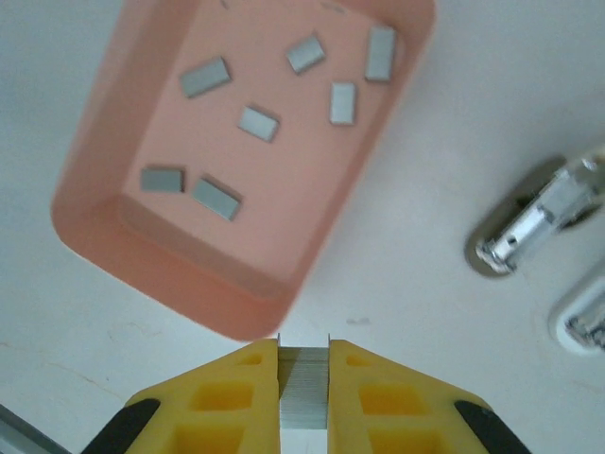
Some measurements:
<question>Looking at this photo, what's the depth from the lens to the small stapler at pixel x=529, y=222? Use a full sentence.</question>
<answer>The small stapler at pixel x=529, y=222 is at a depth of 0.175m.</answer>
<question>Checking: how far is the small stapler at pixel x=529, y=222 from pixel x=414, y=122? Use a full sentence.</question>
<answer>distance from the small stapler at pixel x=529, y=222 to pixel x=414, y=122 is roughly 0.075m</answer>
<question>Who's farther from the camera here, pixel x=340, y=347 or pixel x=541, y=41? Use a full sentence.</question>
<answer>Depth comparison of pixel x=340, y=347 and pixel x=541, y=41: the farther is pixel x=541, y=41.</answer>
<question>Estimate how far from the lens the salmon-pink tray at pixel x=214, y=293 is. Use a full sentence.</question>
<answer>In this image, the depth of the salmon-pink tray at pixel x=214, y=293 is roughly 0.210m.</answer>
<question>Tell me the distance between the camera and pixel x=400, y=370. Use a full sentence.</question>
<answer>The z-distance from the camera to pixel x=400, y=370 is 0.075m.</answer>
